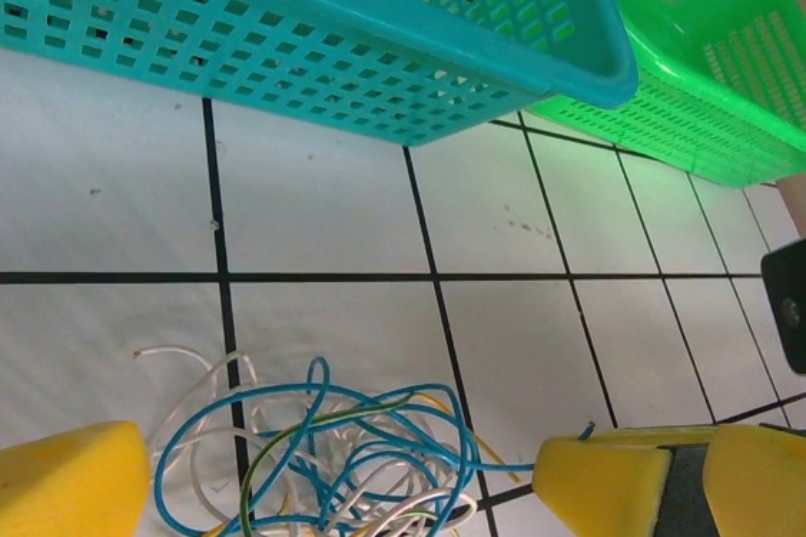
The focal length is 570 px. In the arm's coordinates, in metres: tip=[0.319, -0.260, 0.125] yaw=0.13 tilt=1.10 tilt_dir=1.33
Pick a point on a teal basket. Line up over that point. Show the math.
Teal basket: at (405, 20)
Spot straight below the gripper: (204, 504)
Error right in the image ≈ -0.001 m
Error up in the image ≈ 0.114 m
Image right, in the arm's axes = (cos(yaw), sin(yaw)) = (cos(0.13), sin(0.13)) = (0.992, 0.130)
Image up, in the arm's axes = (-sin(yaw), cos(yaw)) = (-0.130, 0.992)
Move = error right × image right + error up × image up = -0.001 × (0.992, 0.130) + 0.114 × (-0.130, 0.992) = (-0.016, 0.113) m
Goal = tip + move = (0.319, -0.260) + (-0.016, 0.113) = (0.303, -0.147) m
Distance to move = √((-0.016)² + 0.113²) = 0.114 m
Lined up before moving (within 0.02 m)? 0.114 ≥ 0.02, so no
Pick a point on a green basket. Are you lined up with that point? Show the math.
Green basket: at (739, 105)
Spot straight below the gripper: (204, 504)
Error right in the image ≈ 0.226 m
Error up in the image ≈ 0.210 m
Image right, in the arm's axes = (cos(yaw), sin(yaw)) = (cos(0.13), sin(0.13)) = (0.992, 0.130)
Image up, in the arm's axes = (-sin(yaw), cos(yaw)) = (-0.130, 0.992)
Move = error right × image right + error up × image up = 0.226 × (0.992, 0.130) + 0.210 × (-0.130, 0.992) = (0.197, 0.238) m
Goal = tip + move = (0.319, -0.260) + (0.197, 0.238) = (0.516, -0.022) m
Distance to move = √(0.197² + 0.238²) = 0.309 m
Lined up (within 0.02 m)? 0.309 ≥ 0.02, so no
